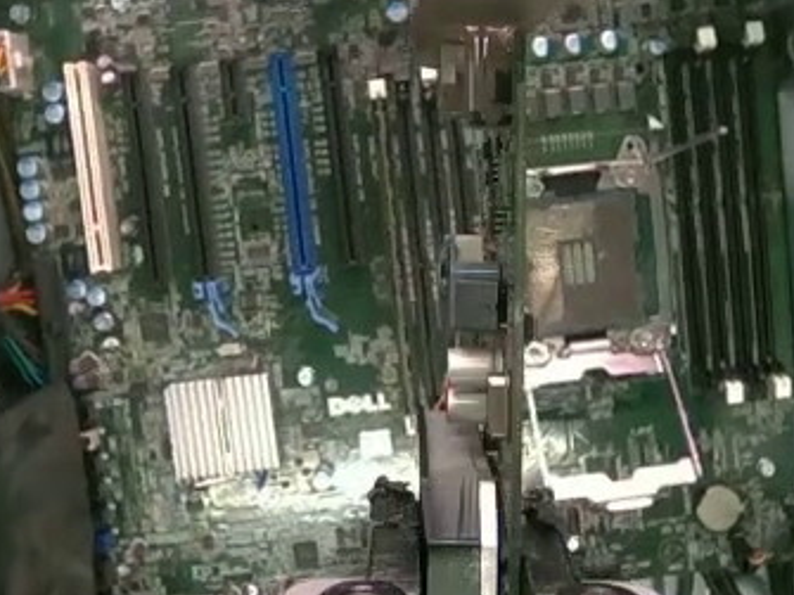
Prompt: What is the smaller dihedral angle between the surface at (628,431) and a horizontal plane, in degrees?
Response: 1

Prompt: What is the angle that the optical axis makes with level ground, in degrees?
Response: 83

